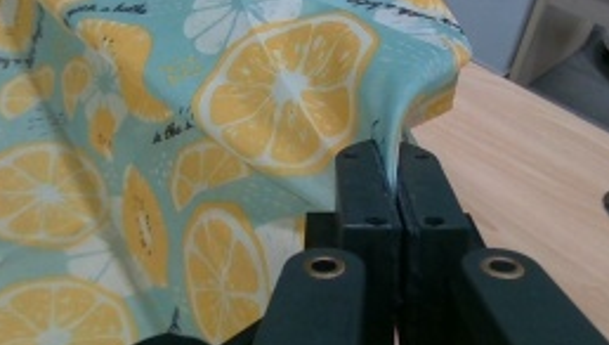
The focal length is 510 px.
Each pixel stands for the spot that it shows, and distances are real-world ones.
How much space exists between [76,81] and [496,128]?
0.34m

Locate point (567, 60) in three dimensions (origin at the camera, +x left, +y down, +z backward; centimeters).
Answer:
(-92.6, -39.4, -172.6)

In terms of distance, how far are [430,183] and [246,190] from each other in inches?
3.41

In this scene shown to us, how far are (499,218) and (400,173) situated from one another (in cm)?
29.0

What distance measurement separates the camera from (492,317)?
2.37 inches

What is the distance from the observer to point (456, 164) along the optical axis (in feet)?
1.31

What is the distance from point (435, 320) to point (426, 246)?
12 mm

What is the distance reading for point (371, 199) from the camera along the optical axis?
88mm

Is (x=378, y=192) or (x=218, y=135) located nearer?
(x=378, y=192)

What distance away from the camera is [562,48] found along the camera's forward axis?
163.7 cm

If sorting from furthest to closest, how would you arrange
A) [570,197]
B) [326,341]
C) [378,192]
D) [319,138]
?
[570,197]
[319,138]
[378,192]
[326,341]

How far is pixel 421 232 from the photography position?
7.8 centimetres

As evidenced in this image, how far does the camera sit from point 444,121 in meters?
0.44

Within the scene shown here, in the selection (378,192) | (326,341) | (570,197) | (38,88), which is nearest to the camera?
(326,341)

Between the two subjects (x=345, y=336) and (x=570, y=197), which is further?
(x=570, y=197)

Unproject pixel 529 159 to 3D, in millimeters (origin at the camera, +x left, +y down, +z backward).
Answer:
(-186, -11, -412)

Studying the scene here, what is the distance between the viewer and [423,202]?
3.38 inches

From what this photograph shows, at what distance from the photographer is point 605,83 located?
1.63 m

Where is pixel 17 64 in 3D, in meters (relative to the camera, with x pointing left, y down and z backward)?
(0.134, -0.051, -0.246)

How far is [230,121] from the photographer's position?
0.17m

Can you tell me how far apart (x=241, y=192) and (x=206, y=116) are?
0.093 feet

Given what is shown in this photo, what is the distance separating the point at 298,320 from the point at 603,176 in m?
0.42

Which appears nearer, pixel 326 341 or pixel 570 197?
pixel 326 341
